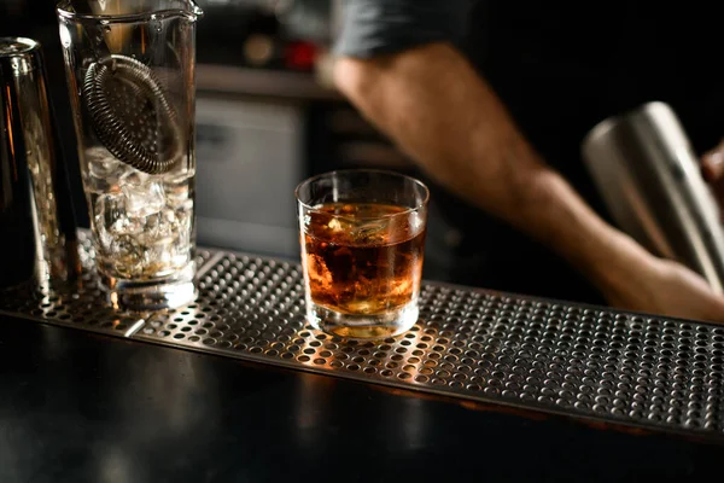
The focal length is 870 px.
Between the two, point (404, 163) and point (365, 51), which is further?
point (404, 163)

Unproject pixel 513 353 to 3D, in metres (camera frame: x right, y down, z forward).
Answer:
(0.13, 0.09, 0.73)

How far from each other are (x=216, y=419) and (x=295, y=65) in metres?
2.20

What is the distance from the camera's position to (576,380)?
2.24 ft

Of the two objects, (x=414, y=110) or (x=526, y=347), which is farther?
(x=414, y=110)

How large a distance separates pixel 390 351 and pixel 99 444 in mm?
245

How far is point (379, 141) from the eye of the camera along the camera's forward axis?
8.63 feet

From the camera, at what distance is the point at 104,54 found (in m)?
0.71

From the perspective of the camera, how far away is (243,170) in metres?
2.83

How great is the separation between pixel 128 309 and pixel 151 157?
0.15 m

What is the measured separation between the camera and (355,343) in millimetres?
736

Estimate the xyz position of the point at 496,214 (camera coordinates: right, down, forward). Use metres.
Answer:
(0.21, -0.04, 1.35)

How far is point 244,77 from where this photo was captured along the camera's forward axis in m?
2.68

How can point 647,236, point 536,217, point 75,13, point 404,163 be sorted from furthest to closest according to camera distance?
point 404,163, point 536,217, point 647,236, point 75,13

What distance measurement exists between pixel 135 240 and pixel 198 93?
6.87ft

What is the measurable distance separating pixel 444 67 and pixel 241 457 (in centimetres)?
86

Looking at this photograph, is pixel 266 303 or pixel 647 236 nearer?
pixel 266 303

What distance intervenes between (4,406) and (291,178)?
216 cm

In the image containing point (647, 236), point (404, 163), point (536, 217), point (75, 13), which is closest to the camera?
point (75, 13)

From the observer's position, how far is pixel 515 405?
2.13 feet

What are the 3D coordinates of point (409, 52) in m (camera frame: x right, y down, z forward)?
(0.07, -0.28, 1.31)

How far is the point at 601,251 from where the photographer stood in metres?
1.12

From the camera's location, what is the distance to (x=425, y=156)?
4.44 feet
